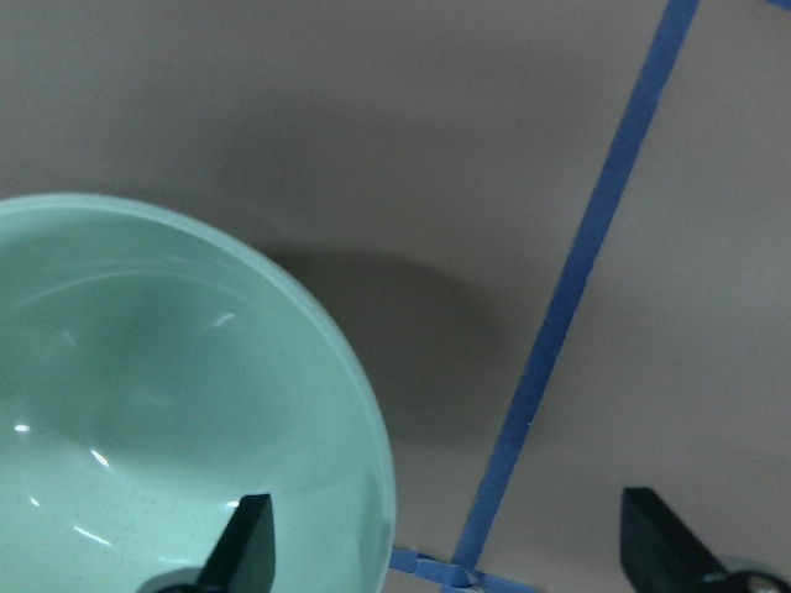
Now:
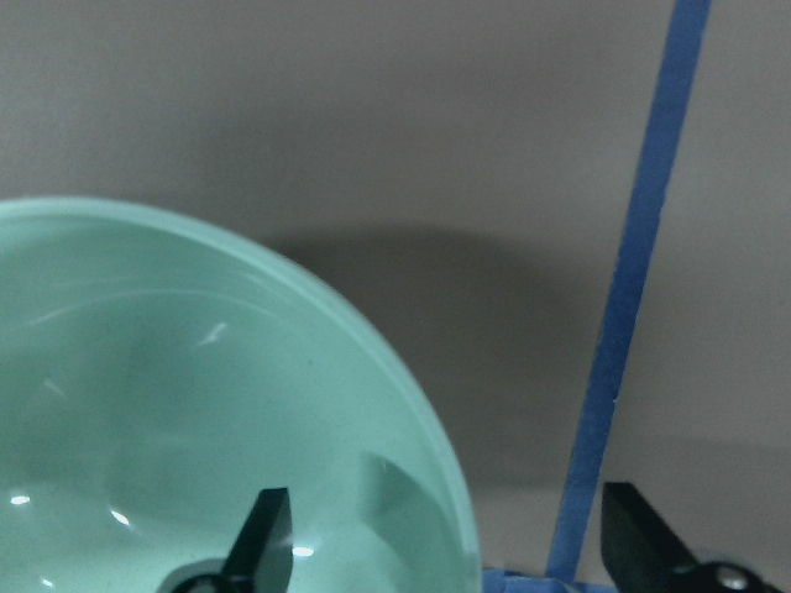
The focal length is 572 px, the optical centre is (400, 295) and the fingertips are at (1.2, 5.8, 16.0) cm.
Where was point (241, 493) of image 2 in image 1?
[204, 452]
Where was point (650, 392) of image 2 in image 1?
[562, 416]
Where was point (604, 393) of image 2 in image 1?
[522, 416]
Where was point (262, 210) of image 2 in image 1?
[265, 216]
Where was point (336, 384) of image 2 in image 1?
[300, 375]
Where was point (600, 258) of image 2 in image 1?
[535, 301]
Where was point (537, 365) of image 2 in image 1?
[470, 383]
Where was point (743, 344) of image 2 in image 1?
[646, 384]
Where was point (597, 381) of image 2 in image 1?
[517, 405]
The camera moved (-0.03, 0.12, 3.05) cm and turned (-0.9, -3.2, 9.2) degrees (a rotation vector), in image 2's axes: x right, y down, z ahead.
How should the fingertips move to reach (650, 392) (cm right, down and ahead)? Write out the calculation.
Match in image 1: (562, 416)
Lens distortion: small
Without the rotation = (562, 416) rotated by (0.9, 3.2, -9.2) degrees = (613, 378)
Shift in x = 613 - 650 = -37 px
Pixels from centre = 613 - 400 = 213 px
Depth = (focal length * move right - pixels from centre * move ahead) / shift = (572 * (-0.03) - 213 * 3.05) / (-37) = (-17.16 - 649.65) / (-37) = -666.81 / (-37) = 18.0 cm
Right of the camera = (x - centre x) * depth / focal length = (650 - 400) * 18.0 / 572 = 7.9 cm
Down from the camera = (y - centre y) * depth / focal length = (392 - 295) * 18.0 / 572 = 3.1 cm
From the fingertips = (right, down, depth) - fingertips = (7.9, 3.1, 18.0) - (1.2, 5.8, 16.0) = (6.7, -2.7, 2.0) cm
Is that point where the fingertips would close? no
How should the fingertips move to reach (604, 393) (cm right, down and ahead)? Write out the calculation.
Match in image 1: (522, 416)
Lens distortion: small
Without the rotation = (522, 416) rotated by (0.9, 3.2, -9.2) degrees = (573, 385)
Shift in x = 573 - 604 = -31 px
Pixels from centre = 573 - 400 = 173 px
Depth = (focal length * move right - pixels from centre * move ahead) / shift = (572 * (-0.03) - 173 * 3.05) / (-31) = (-17.16 - 527.65) / (-31) = -544.81 / (-31) = 17.6 cm
Right of the camera = (x - centre x) * depth / focal length = (604 - 400) * 17.6 / 572 = 6.3 cm
Down from the camera = (y - centre y) * depth / focal length = (393 - 295) * 17.6 / 572 = 3.0 cm
From the fingertips = (right, down, depth) - fingertips = (6.3, 3.0, 17.6) - (1.2, 5.8, 16.0) = (5.1, -2.8, 1.6) cm
Is that point where the fingertips would close? no
